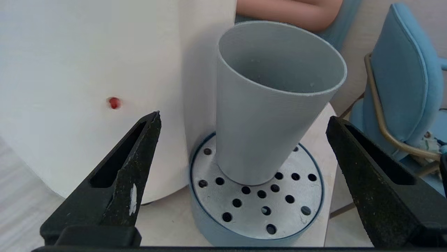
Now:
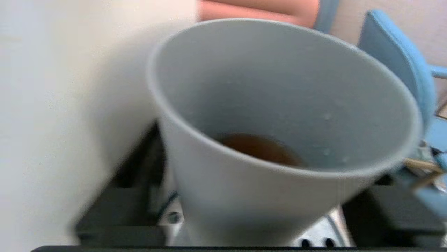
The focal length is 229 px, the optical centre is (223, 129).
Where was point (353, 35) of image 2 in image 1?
[376, 27]
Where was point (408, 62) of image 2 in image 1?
[419, 56]
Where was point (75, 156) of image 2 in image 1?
[163, 97]
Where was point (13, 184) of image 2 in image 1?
[135, 108]
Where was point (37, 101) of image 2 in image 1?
[155, 64]
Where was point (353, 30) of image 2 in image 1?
[376, 22]
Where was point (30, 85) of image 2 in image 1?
[154, 56]
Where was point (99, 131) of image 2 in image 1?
[176, 84]
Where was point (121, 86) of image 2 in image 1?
[189, 60]
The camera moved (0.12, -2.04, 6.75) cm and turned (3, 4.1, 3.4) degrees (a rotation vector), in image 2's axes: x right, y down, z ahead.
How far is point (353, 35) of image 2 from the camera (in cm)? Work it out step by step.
Same point in image 1: (376, 27)
Lens distortion: small
With the camera's turn undone = (376, 27) rotated by (-3, -4.1, -3.4) degrees = (345, 37)
Shift in x = 345 − 353 = -8 px, too small to triangulate
Estimated depth ≈ 94.8 cm
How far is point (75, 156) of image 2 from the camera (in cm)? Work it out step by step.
Same point in image 1: (163, 97)
Lens distortion: small
With the camera's turn undone = (163, 97) rotated by (-3, -4.1, -3.4) degrees = (144, 113)
Shift in x = 144 − 75 = 69 px
Pixels from centre = 144 − 223 = -79 px
Depth = (focal length × move right − pixels from centre × move ahead) ÷ shift = (229 × 0.12 − (-79) × 6.75) ÷ 69 = (27.48 − (-533.25)) ÷ 69 = 560.73 ÷ 69 = 8.1 cm
